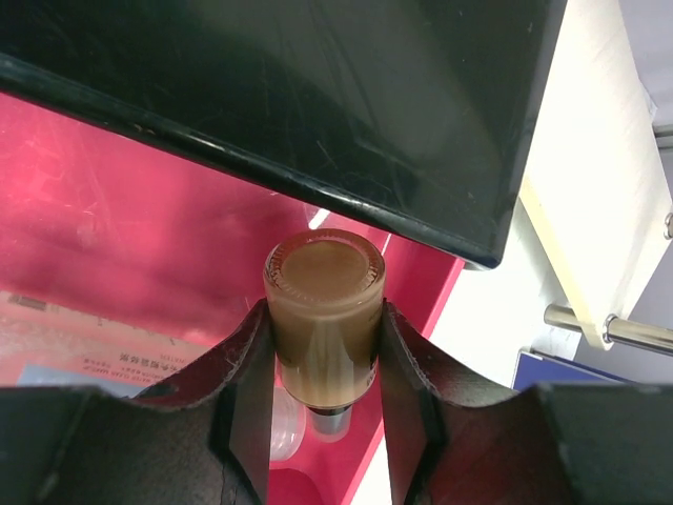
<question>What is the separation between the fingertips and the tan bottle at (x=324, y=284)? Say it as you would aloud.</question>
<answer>three centimetres</answer>
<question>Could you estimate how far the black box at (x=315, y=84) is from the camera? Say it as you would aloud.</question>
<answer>nine centimetres</answer>
